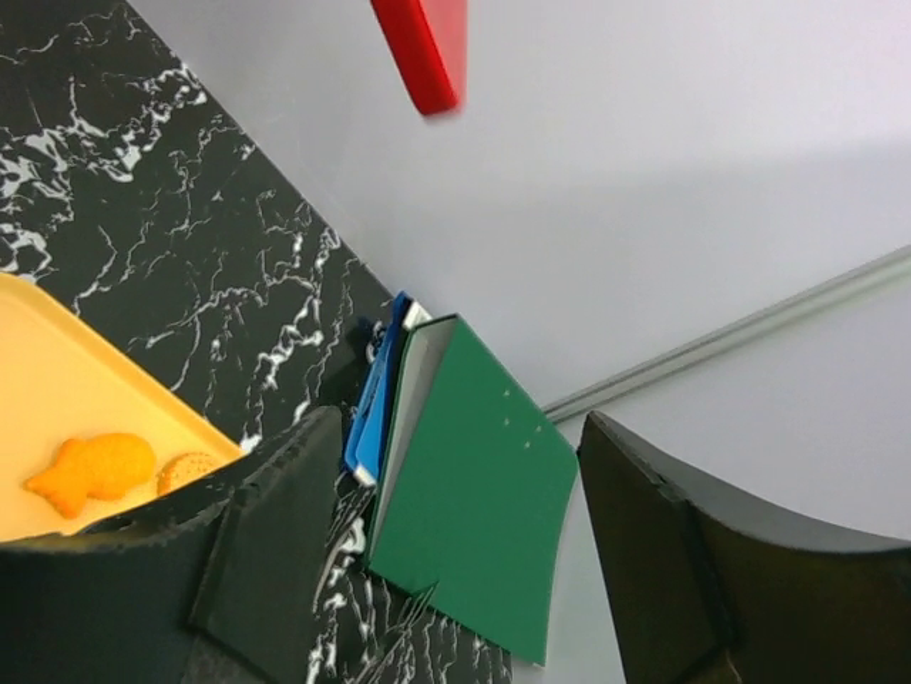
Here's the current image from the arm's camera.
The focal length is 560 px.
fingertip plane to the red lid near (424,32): 0.091 meters
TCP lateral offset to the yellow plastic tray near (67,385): left: 0.222 meters
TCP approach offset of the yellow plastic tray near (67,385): 0.106 meters
